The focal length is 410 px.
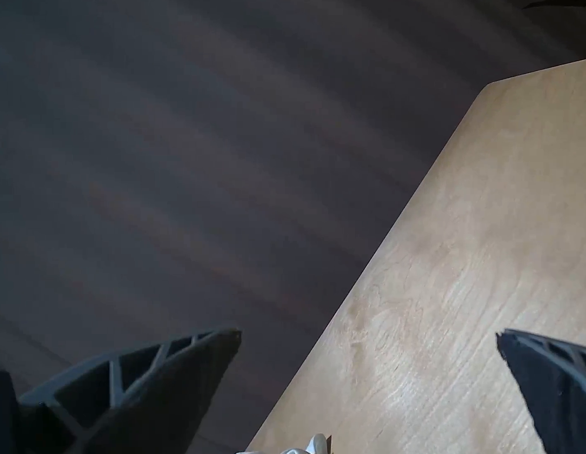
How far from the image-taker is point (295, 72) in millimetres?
944

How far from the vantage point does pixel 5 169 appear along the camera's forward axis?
1.063 meters

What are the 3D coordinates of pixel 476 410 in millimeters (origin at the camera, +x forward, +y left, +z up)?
(201, -96, -100)

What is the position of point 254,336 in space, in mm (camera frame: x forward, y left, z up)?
(1121, 111, -297)

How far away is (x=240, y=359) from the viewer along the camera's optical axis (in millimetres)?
1142

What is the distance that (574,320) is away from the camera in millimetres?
167

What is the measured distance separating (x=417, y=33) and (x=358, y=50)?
148 millimetres

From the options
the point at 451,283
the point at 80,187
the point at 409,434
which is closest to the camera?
the point at 409,434

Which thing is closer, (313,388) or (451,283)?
(451,283)

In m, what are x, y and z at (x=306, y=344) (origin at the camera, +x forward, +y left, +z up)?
(1.120, -0.031, -0.325)

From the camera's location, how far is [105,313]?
1.135 metres

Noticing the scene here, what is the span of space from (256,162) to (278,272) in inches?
11.33

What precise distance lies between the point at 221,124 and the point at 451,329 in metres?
0.837

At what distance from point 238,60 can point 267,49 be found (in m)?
0.072

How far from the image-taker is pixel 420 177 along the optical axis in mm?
983

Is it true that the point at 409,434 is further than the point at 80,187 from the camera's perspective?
No

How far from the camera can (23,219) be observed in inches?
42.95

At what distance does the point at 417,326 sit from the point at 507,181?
0.137 metres

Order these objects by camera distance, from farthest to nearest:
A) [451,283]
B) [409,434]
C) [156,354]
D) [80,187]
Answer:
[80,187], [451,283], [409,434], [156,354]

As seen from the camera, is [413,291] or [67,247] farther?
[67,247]

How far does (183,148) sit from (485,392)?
36.63 inches

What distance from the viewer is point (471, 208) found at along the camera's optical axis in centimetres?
33.1

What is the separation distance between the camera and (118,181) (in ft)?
3.418
